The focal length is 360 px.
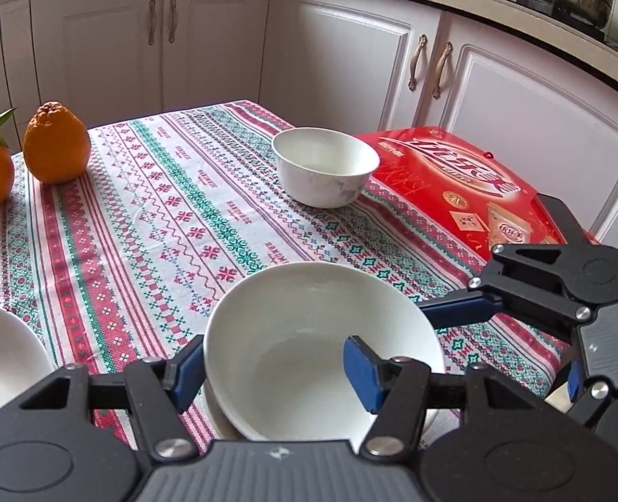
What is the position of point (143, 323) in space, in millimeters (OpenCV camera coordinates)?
(-114, 51, 227)

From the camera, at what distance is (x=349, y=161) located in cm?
38.8

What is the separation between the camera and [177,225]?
0.310 metres

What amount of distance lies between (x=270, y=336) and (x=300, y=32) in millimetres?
1051

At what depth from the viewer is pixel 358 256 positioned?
31.9 centimetres

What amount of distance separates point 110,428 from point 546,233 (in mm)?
568

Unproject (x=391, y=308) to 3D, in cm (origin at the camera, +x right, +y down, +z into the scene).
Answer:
(4.4, 3.0, 18.4)

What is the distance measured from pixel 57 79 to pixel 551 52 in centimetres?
116.1

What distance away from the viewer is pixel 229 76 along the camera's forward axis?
3.568 ft

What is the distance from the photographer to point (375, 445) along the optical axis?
0.058 metres

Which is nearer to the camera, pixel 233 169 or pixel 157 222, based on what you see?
pixel 157 222

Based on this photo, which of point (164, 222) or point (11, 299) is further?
point (164, 222)

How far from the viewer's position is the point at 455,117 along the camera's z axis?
74.0 cm

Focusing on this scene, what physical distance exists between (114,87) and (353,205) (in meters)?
0.866

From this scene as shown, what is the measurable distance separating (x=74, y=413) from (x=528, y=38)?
2.676ft

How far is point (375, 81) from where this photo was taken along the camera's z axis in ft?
2.773

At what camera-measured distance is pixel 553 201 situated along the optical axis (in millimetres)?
519

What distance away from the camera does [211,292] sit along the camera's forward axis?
0.260 meters

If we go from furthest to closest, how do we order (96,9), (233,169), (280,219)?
(96,9) > (233,169) > (280,219)

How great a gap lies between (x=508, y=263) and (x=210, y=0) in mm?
1096

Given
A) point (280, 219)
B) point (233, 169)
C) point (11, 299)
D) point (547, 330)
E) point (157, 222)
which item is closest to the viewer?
point (547, 330)

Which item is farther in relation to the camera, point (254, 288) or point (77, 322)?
point (77, 322)

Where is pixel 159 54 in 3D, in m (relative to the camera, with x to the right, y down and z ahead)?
(-0.427, -0.582, 0.873)
